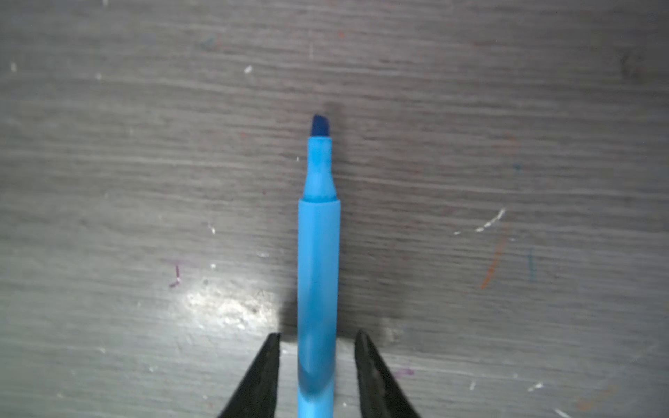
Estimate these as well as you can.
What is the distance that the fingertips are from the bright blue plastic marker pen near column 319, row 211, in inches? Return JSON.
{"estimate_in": 2.1}

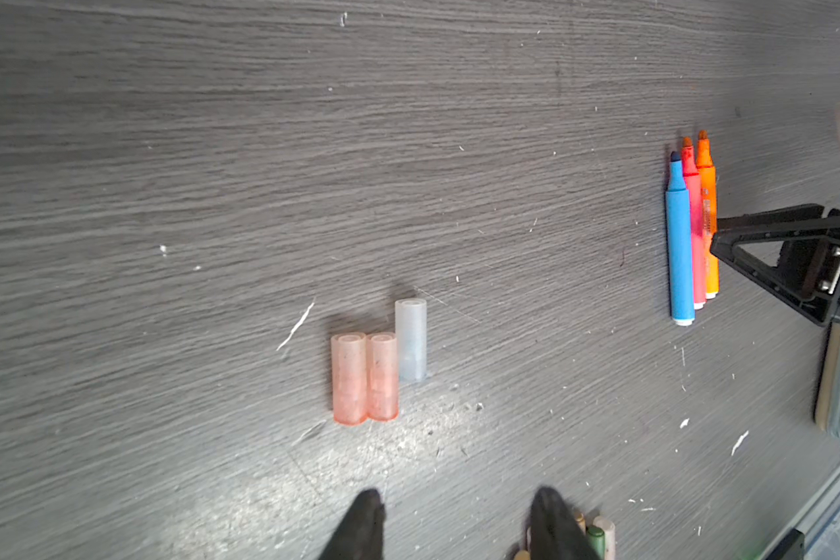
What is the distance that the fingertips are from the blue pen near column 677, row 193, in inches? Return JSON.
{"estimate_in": 11.6}

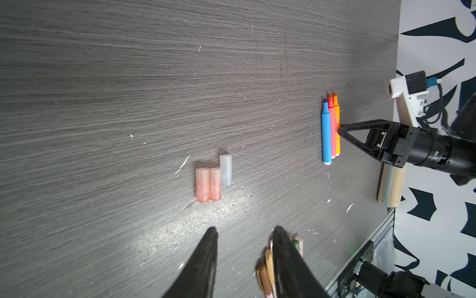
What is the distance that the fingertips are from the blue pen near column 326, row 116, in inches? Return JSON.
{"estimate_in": 11.5}

